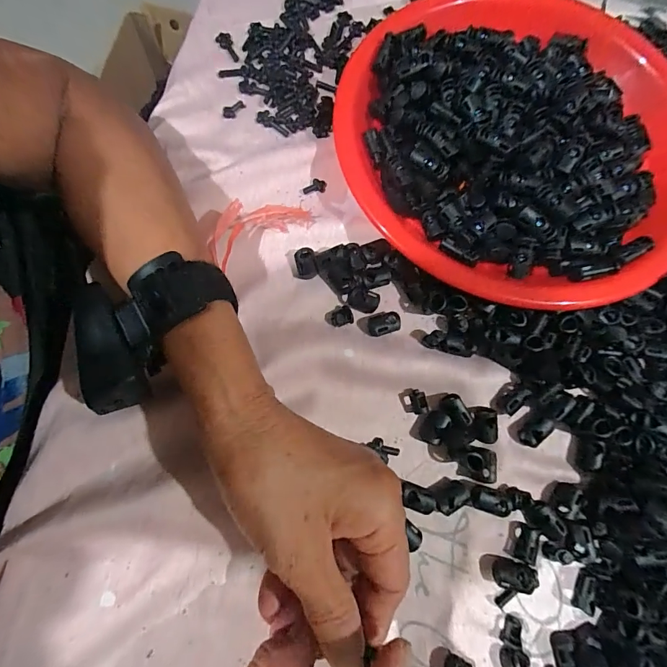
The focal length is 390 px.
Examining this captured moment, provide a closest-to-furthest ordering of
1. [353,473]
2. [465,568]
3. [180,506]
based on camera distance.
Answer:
[353,473] → [180,506] → [465,568]

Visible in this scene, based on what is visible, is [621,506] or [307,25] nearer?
[621,506]

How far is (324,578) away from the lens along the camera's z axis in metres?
0.174

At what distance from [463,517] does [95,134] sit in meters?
0.307

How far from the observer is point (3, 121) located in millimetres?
173

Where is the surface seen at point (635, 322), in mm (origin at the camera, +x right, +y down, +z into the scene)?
(189, -9, 264)

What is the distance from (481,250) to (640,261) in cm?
10.0

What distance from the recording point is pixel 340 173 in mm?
282

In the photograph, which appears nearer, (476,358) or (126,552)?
(126,552)

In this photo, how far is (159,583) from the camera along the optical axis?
0.729 feet

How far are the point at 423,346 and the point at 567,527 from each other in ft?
0.424

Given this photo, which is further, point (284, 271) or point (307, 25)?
point (307, 25)

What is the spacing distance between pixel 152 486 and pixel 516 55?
1.224 feet

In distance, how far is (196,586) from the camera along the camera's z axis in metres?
0.225

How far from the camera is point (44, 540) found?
0.686ft

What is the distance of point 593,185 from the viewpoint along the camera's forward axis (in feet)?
0.863

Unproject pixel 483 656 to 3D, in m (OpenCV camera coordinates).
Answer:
(0.080, 0.175, 0.235)

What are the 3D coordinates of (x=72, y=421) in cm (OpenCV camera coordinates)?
(-16.0, 5.3, 23.1)

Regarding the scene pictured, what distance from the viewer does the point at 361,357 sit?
25.4cm

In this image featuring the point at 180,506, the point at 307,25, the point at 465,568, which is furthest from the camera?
the point at 307,25

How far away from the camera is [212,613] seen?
0.222 metres

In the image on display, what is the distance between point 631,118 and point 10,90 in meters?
0.404

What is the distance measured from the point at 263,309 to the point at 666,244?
0.270 metres
